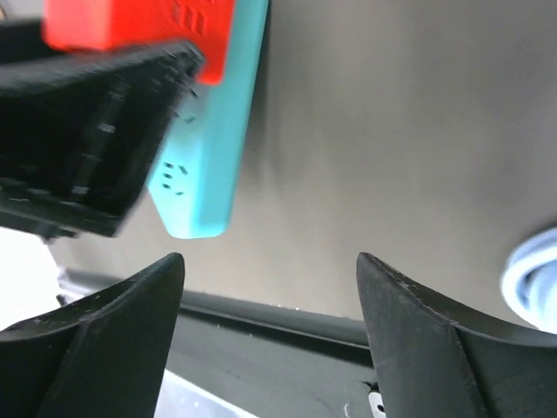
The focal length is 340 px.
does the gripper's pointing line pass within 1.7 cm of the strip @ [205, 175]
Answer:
No
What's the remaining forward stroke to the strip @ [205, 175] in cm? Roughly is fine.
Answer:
6 cm
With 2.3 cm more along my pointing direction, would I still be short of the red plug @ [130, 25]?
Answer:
Yes
